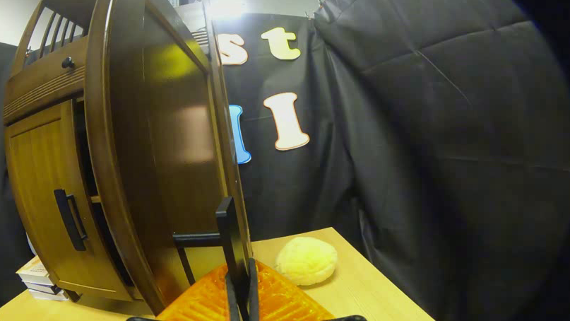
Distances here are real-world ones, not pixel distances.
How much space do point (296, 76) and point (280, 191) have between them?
0.704 meters

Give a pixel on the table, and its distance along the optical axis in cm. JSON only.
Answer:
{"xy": [375, 302], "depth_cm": 42.5}

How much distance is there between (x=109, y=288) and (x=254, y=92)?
1.121 meters

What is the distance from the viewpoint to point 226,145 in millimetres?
360

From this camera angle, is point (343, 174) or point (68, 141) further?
point (343, 174)

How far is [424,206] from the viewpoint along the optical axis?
691 millimetres

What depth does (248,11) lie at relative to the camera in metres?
1.174

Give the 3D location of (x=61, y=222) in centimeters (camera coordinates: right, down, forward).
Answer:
(-44.7, 14.5, 27.7)

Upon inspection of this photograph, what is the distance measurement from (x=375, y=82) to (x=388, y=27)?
25.8 centimetres

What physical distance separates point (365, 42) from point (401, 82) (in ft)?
0.925

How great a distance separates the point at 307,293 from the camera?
0.515 metres

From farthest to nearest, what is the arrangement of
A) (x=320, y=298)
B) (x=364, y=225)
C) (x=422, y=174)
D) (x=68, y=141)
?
1. (x=364, y=225)
2. (x=422, y=174)
3. (x=320, y=298)
4. (x=68, y=141)

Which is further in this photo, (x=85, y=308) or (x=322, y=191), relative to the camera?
(x=322, y=191)

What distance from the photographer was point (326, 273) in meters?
0.547

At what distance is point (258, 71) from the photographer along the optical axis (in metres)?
1.138

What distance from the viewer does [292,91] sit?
1.165m

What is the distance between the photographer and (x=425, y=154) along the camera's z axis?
2.112 feet

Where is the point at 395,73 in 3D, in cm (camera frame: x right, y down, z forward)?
(40.0, -34.0, 68.1)
